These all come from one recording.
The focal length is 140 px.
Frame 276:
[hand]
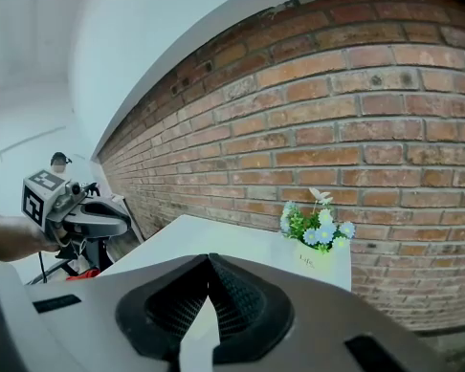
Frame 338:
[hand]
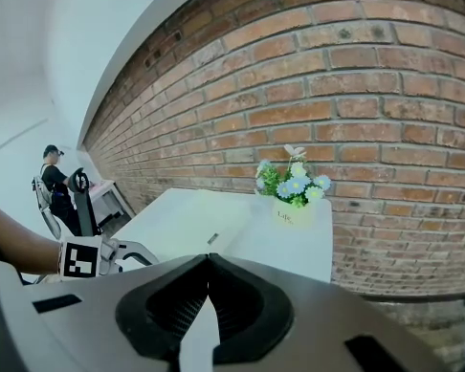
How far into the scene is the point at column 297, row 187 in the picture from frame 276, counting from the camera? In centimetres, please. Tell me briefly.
44.6 cm, roughly.
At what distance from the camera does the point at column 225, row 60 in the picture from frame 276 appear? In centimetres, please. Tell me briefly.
I'd say 37.8 cm.
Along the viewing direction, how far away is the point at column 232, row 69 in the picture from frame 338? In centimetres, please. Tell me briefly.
Roughly 35.7 cm from the viewpoint.
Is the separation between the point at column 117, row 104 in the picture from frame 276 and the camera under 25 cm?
No
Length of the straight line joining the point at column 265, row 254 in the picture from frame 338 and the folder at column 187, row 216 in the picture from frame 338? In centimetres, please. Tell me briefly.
It's about 34.0 cm.
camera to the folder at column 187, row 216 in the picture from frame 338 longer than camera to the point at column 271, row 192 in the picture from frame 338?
Yes
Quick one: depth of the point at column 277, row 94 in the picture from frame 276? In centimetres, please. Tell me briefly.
Roughly 36.2 cm from the viewpoint.
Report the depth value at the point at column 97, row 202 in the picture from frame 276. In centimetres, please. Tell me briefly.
19.9 cm or so.
